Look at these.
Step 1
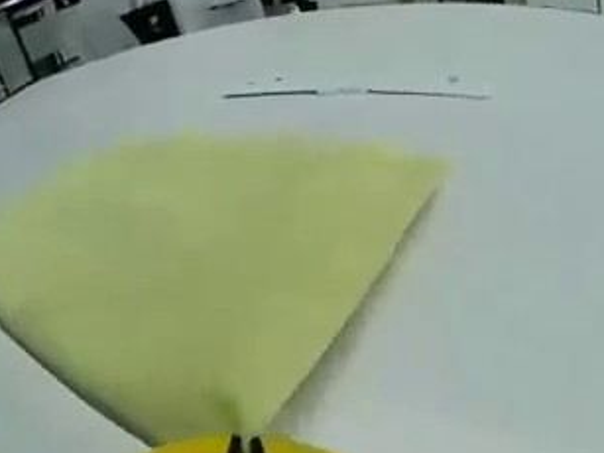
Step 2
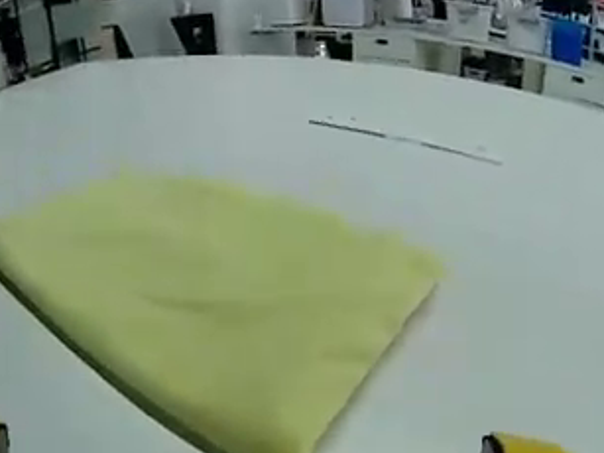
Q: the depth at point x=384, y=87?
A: 0.843 m
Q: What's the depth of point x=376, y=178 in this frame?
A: 0.436 m
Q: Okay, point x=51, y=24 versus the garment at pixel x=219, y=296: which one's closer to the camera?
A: the garment at pixel x=219, y=296
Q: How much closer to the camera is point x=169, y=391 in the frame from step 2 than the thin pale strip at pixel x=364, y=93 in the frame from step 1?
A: 0.186 m
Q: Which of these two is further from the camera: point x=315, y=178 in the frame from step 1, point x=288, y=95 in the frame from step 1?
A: point x=288, y=95 in the frame from step 1
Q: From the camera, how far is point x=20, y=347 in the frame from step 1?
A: 0.177 m
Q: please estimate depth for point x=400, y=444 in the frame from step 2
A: 0.175 m
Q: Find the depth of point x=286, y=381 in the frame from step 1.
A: 0.134 m
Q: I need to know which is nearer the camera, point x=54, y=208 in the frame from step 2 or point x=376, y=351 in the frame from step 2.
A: point x=376, y=351 in the frame from step 2
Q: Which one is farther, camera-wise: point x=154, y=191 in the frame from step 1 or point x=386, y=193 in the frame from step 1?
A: point x=154, y=191 in the frame from step 1
